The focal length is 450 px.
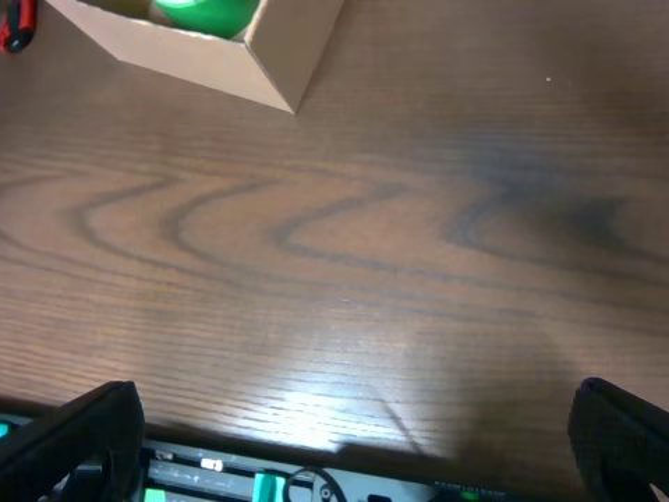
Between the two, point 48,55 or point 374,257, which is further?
point 48,55

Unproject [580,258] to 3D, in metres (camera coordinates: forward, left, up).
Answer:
(0.306, -0.171, -0.005)

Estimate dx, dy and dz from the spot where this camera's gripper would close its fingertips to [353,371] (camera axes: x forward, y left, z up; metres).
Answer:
(0.235, -0.010, -0.054)

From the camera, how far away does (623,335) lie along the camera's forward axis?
29.2 centimetres

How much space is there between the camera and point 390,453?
314 mm

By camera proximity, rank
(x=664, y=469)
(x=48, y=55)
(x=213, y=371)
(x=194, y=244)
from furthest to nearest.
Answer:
1. (x=48, y=55)
2. (x=194, y=244)
3. (x=213, y=371)
4. (x=664, y=469)

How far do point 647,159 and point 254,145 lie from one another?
29.8 cm

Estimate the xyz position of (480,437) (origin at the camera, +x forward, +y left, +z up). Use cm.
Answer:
(30.2, -9.9, -12.6)

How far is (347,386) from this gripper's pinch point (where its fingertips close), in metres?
0.24

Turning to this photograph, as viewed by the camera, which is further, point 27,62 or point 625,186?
point 27,62

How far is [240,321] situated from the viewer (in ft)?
1.17

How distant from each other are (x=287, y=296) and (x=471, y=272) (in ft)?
0.46

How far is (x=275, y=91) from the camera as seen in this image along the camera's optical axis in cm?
34.4

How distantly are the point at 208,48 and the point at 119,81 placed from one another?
0.528 feet

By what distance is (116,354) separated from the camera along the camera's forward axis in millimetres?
378

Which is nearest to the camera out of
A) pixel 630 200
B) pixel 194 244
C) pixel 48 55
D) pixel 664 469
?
pixel 664 469

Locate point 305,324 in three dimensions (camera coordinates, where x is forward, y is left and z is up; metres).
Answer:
(0.345, 0.021, -0.056)

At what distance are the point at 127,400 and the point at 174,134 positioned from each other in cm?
35.0

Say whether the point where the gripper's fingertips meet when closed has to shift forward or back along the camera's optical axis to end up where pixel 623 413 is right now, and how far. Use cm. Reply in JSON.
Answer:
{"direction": "back", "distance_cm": 2.0}

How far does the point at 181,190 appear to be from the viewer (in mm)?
391

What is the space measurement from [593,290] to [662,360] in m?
0.06

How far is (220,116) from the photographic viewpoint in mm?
395

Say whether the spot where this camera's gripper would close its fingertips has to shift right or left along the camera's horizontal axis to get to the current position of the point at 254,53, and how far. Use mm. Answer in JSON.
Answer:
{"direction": "left", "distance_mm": 55}

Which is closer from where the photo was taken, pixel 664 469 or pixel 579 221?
pixel 664 469

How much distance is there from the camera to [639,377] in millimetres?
285

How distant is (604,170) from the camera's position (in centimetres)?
31.2

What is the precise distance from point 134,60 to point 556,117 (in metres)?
0.36
